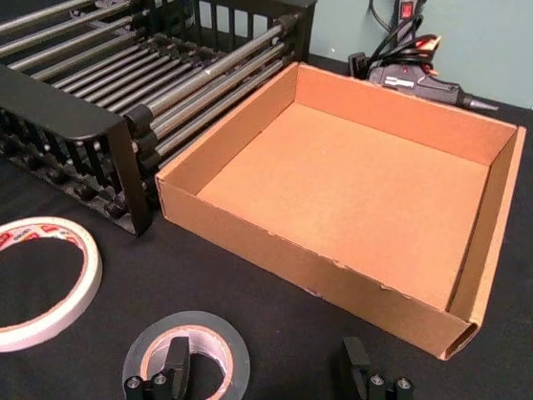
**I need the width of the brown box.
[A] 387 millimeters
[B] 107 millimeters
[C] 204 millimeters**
C

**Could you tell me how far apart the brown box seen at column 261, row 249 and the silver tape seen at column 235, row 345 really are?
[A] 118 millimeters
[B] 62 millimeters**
B

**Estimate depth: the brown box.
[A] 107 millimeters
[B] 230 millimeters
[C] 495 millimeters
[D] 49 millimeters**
B

